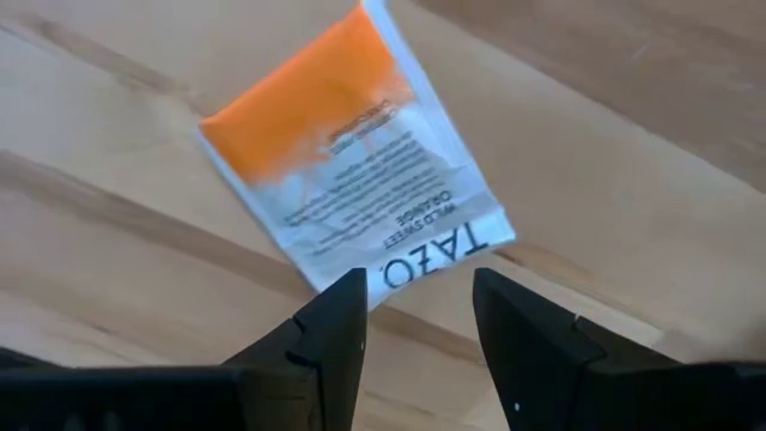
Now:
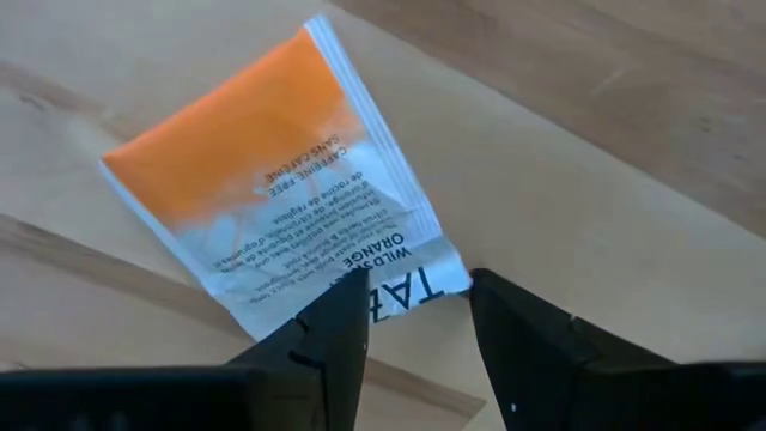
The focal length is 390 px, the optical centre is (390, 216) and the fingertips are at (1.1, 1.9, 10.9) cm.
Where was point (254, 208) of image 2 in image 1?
[318, 166]
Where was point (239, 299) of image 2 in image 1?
[305, 252]
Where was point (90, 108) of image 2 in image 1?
[178, 87]
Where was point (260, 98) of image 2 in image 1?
[324, 69]
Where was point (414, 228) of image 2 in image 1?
[461, 185]
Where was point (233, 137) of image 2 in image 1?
[300, 104]
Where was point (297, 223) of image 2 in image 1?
[355, 179]
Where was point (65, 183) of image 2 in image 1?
[151, 155]
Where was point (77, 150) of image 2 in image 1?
[164, 126]
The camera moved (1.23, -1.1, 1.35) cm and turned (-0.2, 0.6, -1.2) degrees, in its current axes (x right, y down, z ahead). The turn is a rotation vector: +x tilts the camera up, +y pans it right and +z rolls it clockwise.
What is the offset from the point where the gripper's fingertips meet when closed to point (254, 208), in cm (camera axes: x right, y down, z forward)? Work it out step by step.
Same point in image 1: (318, 166)
Lens distortion: small
With the camera's turn undone = (318, 166) rotated by (0.2, -0.6, 1.2) degrees = (315, 163)
Parallax in x = 315 − 254 = 61 px
Pixels from centre = 315 − 390 = -75 px
Depth = (focal length × move right − pixels from centre × move ahead) ÷ parallax = (390 × 1.23 − (-75) × 1.35) ÷ 61 = (479.7 − (-101.25)) ÷ 61 = 580.95 ÷ 61 = 9.5 cm
Right of the camera = (x − centre x) × depth ÷ focal length = (254 − 390) × 9.5 ÷ 390 = -3.3 cm
Down from the camera = (y − centre y) × depth ÷ focal length = (208 − 216) × 9.5 ÷ 390 = -0.2 cm
Offset = (right, down, depth) − fingertips = (-3.3, -0.2, 9.5) − (1.1, 1.9, 10.9) = (-4.4, -2.1, -1.4) cm
Is that point where the fingertips would close? no
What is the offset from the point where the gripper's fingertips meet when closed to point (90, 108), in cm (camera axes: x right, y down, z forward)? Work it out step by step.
Same point in image 1: (178, 87)
Lens distortion: small
With the camera's turn undone = (178, 87) rotated by (0.2, -0.6, 1.2) degrees = (175, 80)
Parallax in x = 175 − 90 = 85 px
Pixels from centre = 175 − 390 = -215 px
Depth = (focal length × move right − pixels from centre × move ahead) ÷ parallax = (390 × 1.23 − (-215) × 1.35) ÷ 85 = (479.7 − (-290.25)) ÷ 85 = 769.95 ÷ 85 = 9.1 cm
Right of the camera = (x − centre x) × depth ÷ focal length = (90 − 390) × 9.1 ÷ 390 = -7.0 cm
Down from the camera = (y − centre y) × depth ÷ focal length = (108 − 216) × 9.1 ÷ 390 = -2.5 cm
Offset = (right, down, depth) − fingertips = (-7.0, -2.5, 9.1) − (1.1, 1.9, 10.9) = (-8.1, -4.4, -1.8) cm
Is that point where the fingertips would close? no
